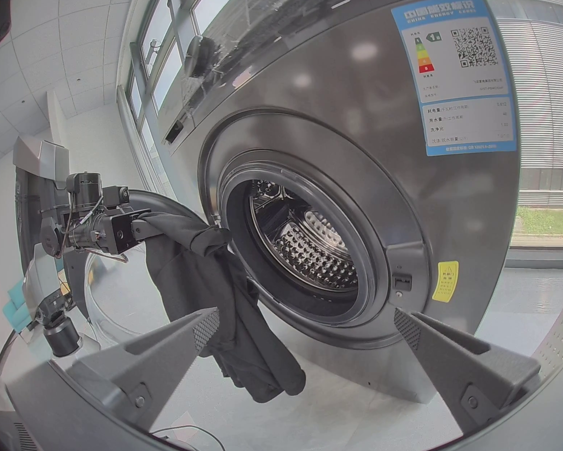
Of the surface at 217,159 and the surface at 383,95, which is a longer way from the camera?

The surface at 217,159.

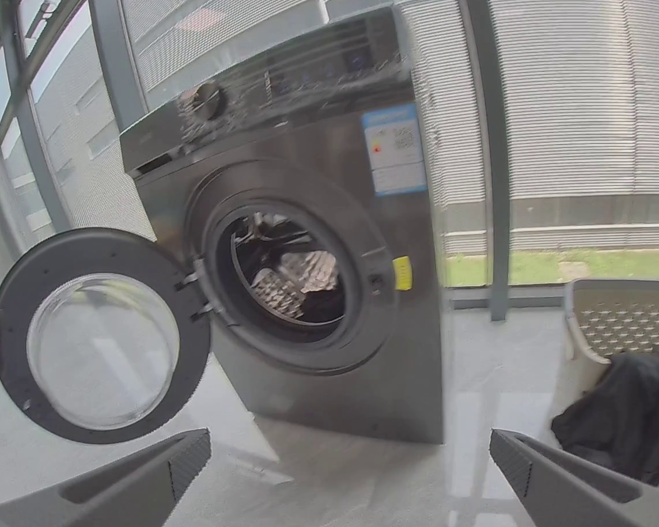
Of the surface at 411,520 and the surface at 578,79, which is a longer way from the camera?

The surface at 578,79.

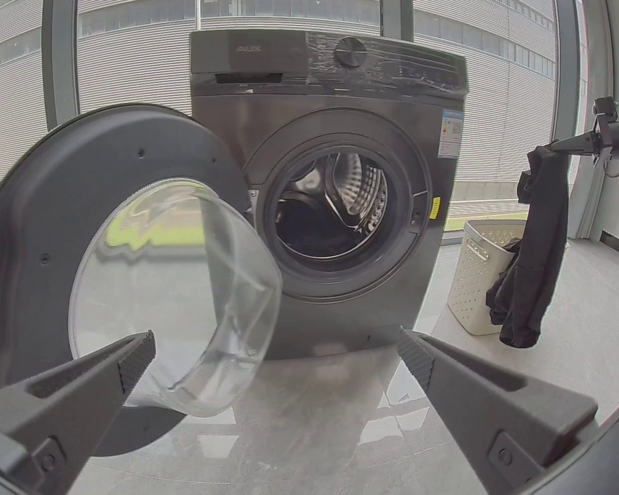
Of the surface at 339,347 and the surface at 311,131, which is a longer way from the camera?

The surface at 339,347.

